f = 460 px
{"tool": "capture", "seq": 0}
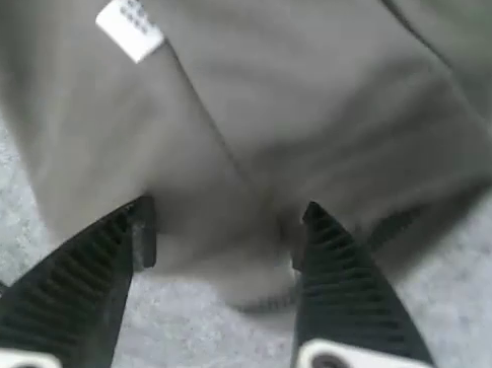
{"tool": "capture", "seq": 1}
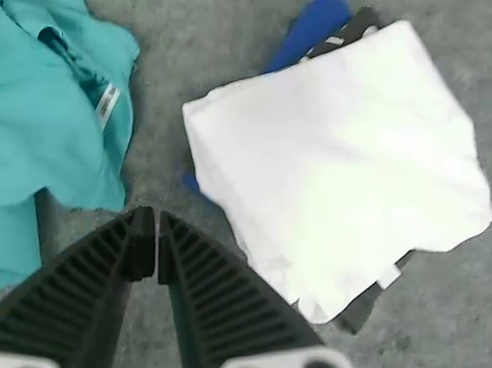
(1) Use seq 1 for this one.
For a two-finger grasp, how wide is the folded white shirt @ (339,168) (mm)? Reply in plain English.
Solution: About 168 millimetres.
